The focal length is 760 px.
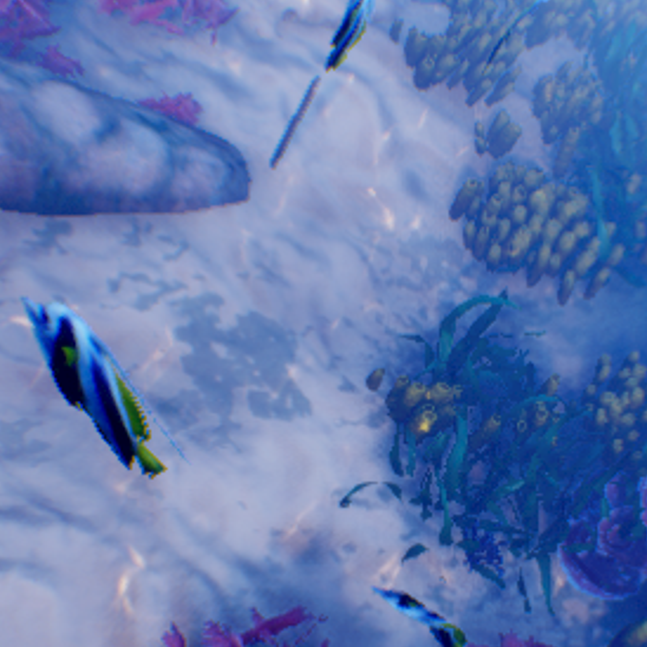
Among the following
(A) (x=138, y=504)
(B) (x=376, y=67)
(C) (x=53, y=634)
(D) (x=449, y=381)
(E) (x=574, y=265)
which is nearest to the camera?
(C) (x=53, y=634)

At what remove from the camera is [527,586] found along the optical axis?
648 cm

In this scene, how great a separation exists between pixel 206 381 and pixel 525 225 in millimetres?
4176

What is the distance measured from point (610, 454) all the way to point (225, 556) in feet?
12.6

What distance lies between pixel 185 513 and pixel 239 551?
1.61ft

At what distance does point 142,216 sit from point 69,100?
101 cm

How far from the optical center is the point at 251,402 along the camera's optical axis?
21.6ft

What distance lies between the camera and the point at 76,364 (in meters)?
2.90

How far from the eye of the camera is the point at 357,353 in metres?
7.44

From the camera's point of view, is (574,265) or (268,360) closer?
(268,360)

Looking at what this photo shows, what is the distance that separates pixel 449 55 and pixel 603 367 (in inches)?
164

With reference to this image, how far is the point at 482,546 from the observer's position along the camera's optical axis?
6.29 meters

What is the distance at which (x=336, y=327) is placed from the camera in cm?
748

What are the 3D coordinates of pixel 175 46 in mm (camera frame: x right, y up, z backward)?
(-1388, 2721, -8666)

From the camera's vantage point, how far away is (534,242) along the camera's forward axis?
8332 millimetres

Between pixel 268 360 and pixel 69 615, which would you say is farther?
pixel 268 360

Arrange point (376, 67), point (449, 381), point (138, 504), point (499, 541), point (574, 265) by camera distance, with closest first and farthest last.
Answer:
point (138, 504)
point (499, 541)
point (449, 381)
point (574, 265)
point (376, 67)

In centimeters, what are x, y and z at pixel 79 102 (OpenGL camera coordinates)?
(-190, 171, -703)

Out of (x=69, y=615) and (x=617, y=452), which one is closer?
(x=69, y=615)

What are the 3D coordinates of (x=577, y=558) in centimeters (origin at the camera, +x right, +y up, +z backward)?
(229, -212, -632)

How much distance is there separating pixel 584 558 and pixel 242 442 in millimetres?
3228

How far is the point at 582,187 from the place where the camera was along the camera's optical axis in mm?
8549

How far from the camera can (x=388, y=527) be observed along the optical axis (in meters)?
6.39
